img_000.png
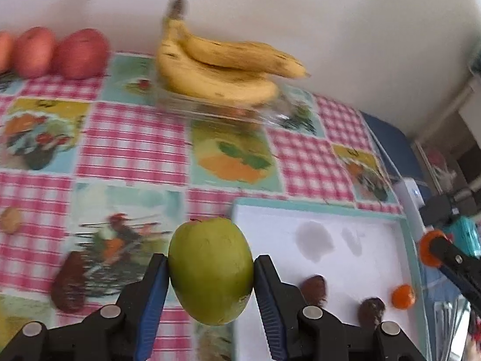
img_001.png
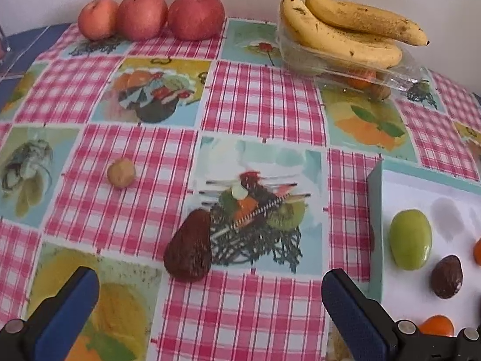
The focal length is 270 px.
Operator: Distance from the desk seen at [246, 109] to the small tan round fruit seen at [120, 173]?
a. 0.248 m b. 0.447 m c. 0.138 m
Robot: c. 0.138 m
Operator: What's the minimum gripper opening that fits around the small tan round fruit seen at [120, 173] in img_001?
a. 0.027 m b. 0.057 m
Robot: a. 0.027 m
